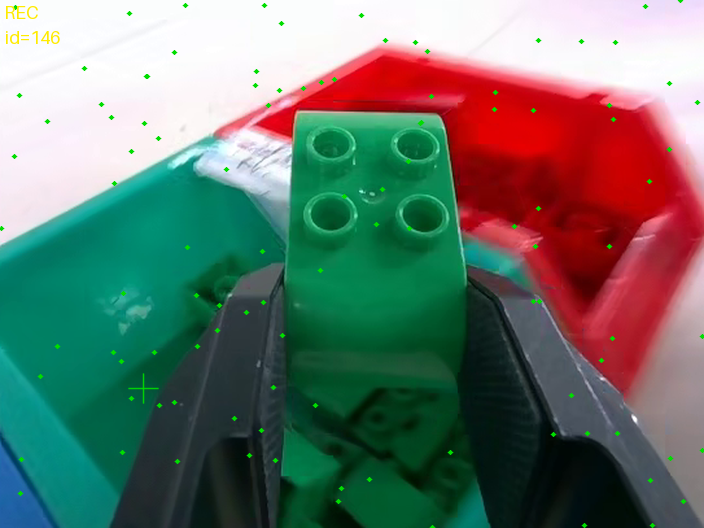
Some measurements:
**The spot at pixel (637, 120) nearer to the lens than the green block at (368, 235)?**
no

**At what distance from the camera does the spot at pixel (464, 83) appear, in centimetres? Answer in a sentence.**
The camera sees the spot at pixel (464, 83) at a depth of 25.6cm.

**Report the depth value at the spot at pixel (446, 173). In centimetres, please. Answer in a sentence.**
The camera is separated from the spot at pixel (446, 173) by 10.0cm.

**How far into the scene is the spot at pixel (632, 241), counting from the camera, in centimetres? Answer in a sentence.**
Along the camera's viewing axis, the spot at pixel (632, 241) is 21.5cm out.

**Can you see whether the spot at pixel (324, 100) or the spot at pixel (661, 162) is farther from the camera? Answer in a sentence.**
Between the spot at pixel (324, 100) and the spot at pixel (661, 162), the object deeper in the scene is the spot at pixel (324, 100).

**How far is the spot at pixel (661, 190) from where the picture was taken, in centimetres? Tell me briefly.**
The spot at pixel (661, 190) sits 21.5cm from the camera.

